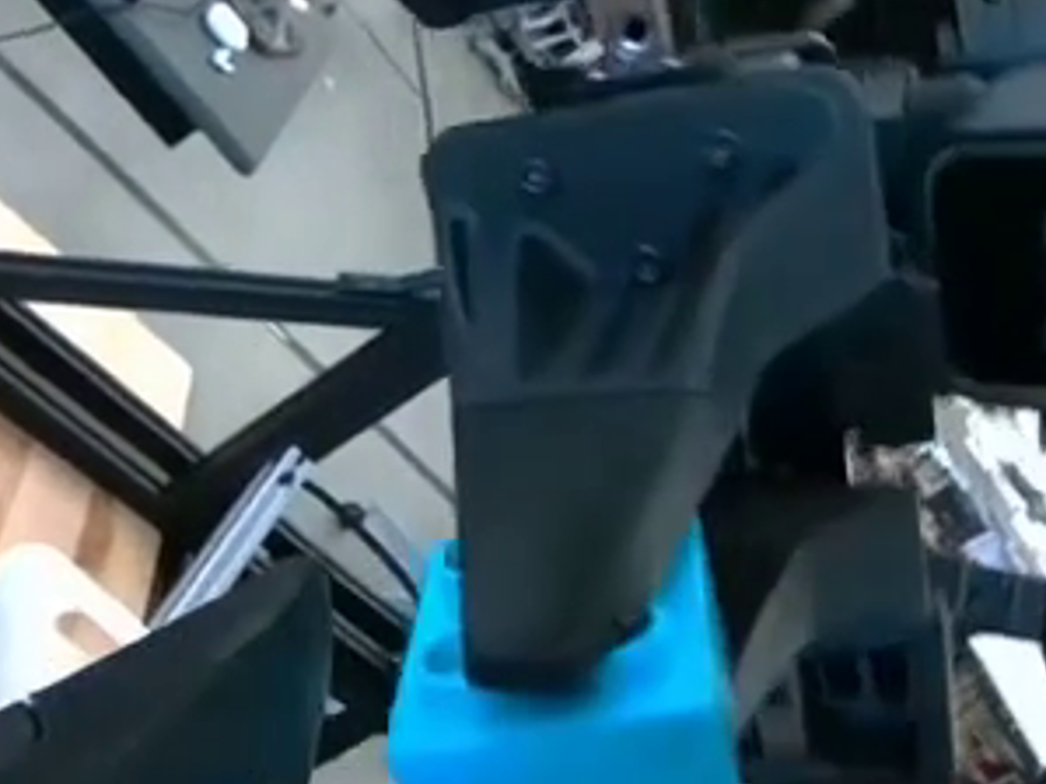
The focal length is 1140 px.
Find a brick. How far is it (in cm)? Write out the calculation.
Position in the image: (568, 726)
Edge pixels: (389, 717), (731, 692)
Size in the image = sqrt((731 - 389)^2 + (717 - 692)^2) = 343 px
Physical size ≈ 3.2 cm
Distance = focal length * physical size / size in the image = 1140 * 3.2 / 343 = 10.6 cm
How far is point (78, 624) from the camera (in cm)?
51.2
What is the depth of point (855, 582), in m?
0.167
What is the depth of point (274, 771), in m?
0.092
